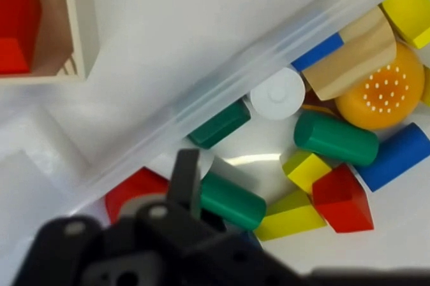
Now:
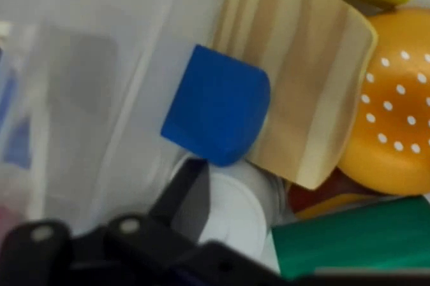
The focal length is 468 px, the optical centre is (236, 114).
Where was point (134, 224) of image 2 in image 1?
on the gripper
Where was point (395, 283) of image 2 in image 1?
on the gripper
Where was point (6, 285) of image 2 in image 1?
on the gripper
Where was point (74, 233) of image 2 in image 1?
on the gripper
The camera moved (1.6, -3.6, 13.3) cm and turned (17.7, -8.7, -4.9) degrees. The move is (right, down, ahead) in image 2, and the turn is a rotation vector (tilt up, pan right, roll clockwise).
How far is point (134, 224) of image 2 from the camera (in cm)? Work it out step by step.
In image 1: it moves with the camera, so can't triangulate
Depth ≈ 11.3 cm
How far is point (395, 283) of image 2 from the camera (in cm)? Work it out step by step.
In image 1: it moves with the camera, so can't triangulate
Depth ≈ 9.3 cm
